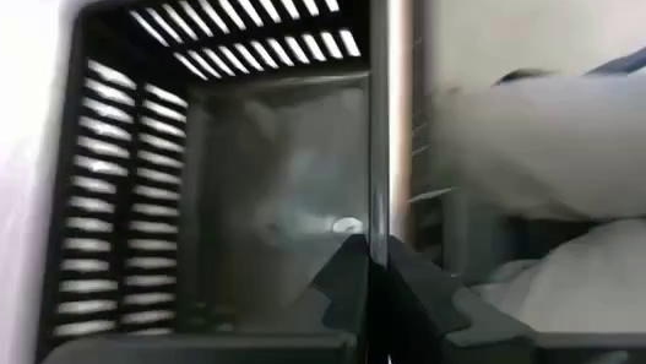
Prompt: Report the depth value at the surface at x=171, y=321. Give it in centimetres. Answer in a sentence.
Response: The z-distance from the camera to the surface at x=171, y=321 is 19.4 centimetres.

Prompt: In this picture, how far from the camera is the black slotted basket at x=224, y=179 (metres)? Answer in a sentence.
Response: From where the picture was taken, the black slotted basket at x=224, y=179 is about 0.206 metres away.

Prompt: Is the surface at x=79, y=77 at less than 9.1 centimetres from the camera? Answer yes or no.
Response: no

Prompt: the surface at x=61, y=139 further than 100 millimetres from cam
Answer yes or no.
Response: yes

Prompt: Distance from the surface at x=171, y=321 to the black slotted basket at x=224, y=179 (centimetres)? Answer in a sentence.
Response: The direct distance between the black slotted basket at x=224, y=179 and the surface at x=171, y=321 works out to 7.4 centimetres.

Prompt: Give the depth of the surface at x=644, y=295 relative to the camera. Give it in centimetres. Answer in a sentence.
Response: Relative to the camera, the surface at x=644, y=295 sits at a depth of 46.5 centimetres.

